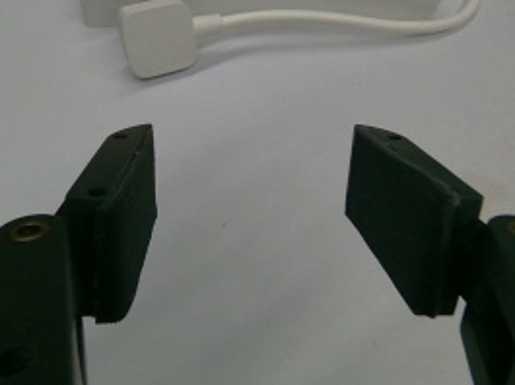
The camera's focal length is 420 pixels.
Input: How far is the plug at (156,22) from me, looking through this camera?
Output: I'd say 0.208 m.
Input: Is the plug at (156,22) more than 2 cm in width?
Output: yes
